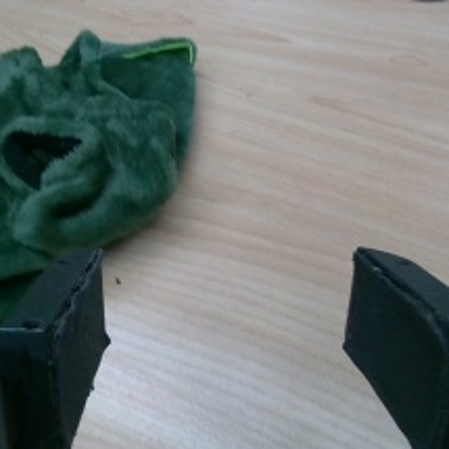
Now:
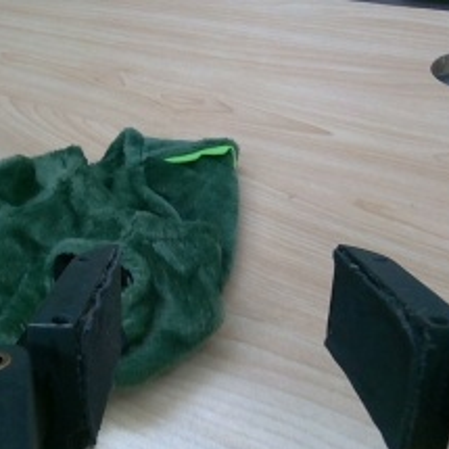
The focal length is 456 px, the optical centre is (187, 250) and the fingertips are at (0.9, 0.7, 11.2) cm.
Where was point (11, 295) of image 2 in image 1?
out of view
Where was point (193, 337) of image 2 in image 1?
[145, 201]
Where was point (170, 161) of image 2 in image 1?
[126, 57]
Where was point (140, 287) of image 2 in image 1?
[90, 148]
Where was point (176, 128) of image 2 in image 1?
[135, 38]
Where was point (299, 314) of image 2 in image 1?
[255, 194]
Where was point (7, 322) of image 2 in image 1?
out of view
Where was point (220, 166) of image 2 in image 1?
[177, 60]
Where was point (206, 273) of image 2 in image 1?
[158, 141]
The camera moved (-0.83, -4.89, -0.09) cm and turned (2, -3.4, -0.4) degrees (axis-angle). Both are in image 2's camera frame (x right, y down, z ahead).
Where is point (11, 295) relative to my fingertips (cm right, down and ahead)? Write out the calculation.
Same point in image 1: out of view, so can't triangulate
Depth by eye ~ 21.9 cm
Right of the camera = (x - centre x) * depth / focal length = (11 - 187) * 21.9 / 456 = -8.5 cm
Down from the camera = (y - centre y) * depth / focal length = (295 - 250) * 21.9 / 456 = 2.2 cm
From the fingertips = (right, down, depth) - fingertips = (-8.5, 2.2, 21.9) - (0.9, 0.7, 11.2) = (-9.4, 1.5, 10.7) cm
Would closing now pinch that exact spot? no
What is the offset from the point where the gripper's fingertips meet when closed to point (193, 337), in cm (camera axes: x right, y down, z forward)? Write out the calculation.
Same point in image 1: (145, 201)
Lens distortion: small
Corrected for the turn = (145, 201) rotated by (-2, 3.4, 0.4) degrees = (173, 217)
Disparity in y = 217 - 337 = -120 px
Pixels from centre = 217 - 250 = -33 px
Depth = (focal length * move down - pixels from centre * move ahead) / disparity = (456 * (-4.89) - (-33) * (-0.09)) / (-120) = (-2229.84 - 2.97) / (-120) = -2232.81 / (-120) = 18.6 cm
Right of the camera = (x - centre x) * depth / focal length = (193 - 187) * 18.6 / 456 = 0.2 cm
Down from the camera = (y - centre y) * depth / focal length = (337 - 250) * 18.6 / 456 = 3.5 cm
From the fingertips = (right, down, depth) - fingertips = (0.2, 3.5, 18.6) - (0.9, 0.7, 11.2) = (-0.7, 2.8, 7.4) cm
Would closing now pinch that exact spot? no
